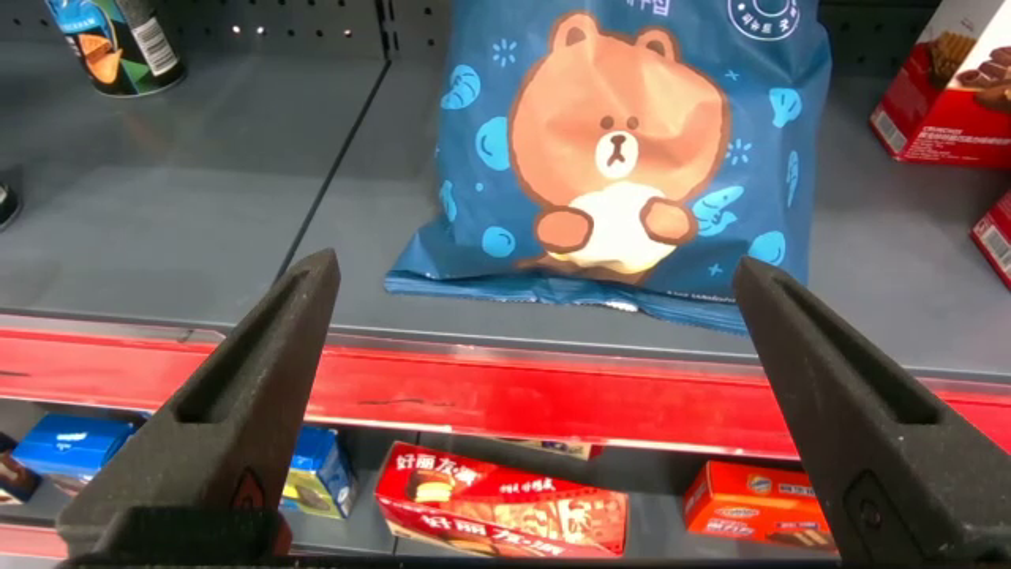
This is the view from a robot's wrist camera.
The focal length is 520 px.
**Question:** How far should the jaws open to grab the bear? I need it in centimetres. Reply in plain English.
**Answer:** I'd say 7.2cm.

